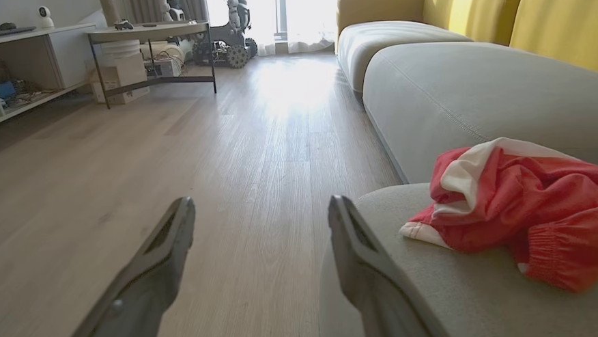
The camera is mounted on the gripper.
<question>Determine the additional camera distance of point (443, 7) over the small table seen at (149, 35). It may not be in the frame, in which case answer 'missing'.</question>
<answer>0.3 m</answer>
